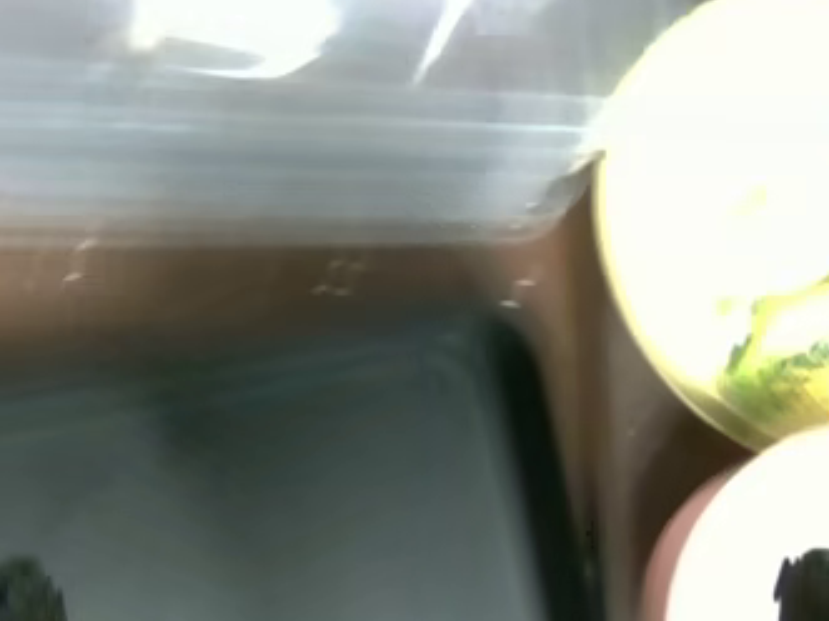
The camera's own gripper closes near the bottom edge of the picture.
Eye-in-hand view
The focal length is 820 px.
To center on the yellow plate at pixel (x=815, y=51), the arm must translate right.
The approach depth from the fingertips to the yellow plate is about 10 inches.
